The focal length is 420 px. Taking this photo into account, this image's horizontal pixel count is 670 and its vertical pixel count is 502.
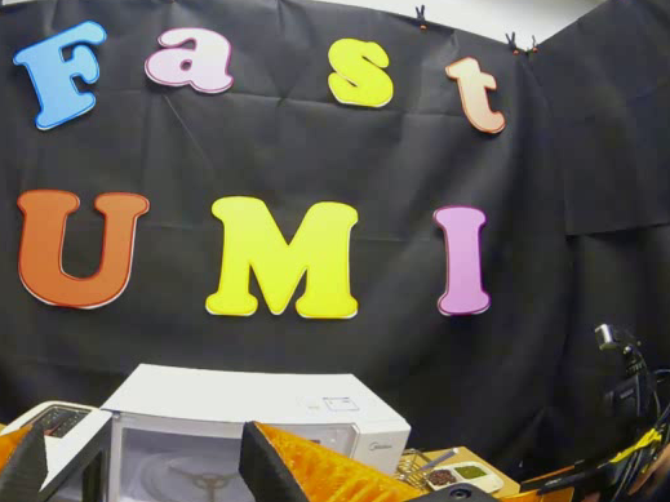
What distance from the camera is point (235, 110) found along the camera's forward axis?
87.3 cm

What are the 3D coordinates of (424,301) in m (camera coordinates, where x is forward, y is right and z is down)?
(0.945, 0.215, 0.127)

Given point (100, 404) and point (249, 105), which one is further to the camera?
point (249, 105)

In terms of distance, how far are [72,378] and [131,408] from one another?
0.438m

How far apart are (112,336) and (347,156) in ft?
2.290

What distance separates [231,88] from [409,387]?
0.887m

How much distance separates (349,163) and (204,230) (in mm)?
379

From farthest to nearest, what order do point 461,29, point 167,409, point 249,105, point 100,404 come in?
point 461,29 > point 249,105 > point 100,404 > point 167,409

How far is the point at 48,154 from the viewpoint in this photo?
0.730m

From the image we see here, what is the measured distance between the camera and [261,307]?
857mm

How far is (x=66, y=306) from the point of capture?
0.725m

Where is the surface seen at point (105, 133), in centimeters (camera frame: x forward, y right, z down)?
(77.8, -49.1, -30.8)

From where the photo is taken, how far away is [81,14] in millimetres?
769

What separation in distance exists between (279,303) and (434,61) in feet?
2.877

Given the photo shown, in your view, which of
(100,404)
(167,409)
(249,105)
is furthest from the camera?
(249,105)

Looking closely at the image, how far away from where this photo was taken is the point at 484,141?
105.2 cm

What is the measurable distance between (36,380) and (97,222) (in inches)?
17.17

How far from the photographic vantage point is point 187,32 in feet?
2.806

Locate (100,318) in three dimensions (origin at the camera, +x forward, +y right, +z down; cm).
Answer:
(74.8, -48.1, 16.7)

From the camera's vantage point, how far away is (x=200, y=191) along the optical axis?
0.841 m

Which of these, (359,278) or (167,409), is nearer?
(167,409)

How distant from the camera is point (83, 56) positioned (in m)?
0.766

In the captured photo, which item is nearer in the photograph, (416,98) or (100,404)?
(100,404)
